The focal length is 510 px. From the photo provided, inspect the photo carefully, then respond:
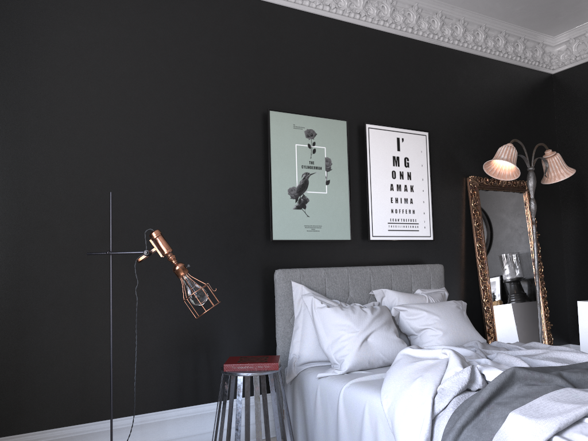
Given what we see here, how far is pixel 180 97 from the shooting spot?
12.5 feet

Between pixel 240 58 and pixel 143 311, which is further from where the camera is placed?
pixel 240 58

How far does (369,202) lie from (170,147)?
1811 mm

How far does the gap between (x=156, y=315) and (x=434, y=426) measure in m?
2.06

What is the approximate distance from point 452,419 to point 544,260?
4.08 meters

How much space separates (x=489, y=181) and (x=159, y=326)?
370cm

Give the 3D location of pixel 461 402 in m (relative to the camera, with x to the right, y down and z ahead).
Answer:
(0.83, 0.84, 2.50)

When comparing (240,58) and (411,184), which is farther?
(411,184)

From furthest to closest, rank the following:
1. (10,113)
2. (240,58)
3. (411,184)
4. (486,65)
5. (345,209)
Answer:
1. (486,65)
2. (411,184)
3. (345,209)
4. (240,58)
5. (10,113)

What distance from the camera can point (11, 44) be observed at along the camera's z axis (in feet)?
10.8

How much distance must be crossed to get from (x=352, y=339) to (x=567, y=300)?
366cm

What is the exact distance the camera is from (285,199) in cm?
414

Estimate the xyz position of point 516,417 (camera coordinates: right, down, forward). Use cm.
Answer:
(93, 78, 212)

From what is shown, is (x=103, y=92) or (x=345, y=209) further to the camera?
(x=345, y=209)

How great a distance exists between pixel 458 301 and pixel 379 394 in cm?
172

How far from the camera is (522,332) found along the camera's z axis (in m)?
5.26

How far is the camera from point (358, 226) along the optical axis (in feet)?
14.9

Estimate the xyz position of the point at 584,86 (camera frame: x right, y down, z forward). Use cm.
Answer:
(329, -163, 577)

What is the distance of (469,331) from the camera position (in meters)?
4.01

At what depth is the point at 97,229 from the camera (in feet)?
11.4

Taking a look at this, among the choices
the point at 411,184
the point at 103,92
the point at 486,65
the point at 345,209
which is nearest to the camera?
the point at 103,92

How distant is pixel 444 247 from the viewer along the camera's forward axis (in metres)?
5.04

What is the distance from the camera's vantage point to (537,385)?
2.36m
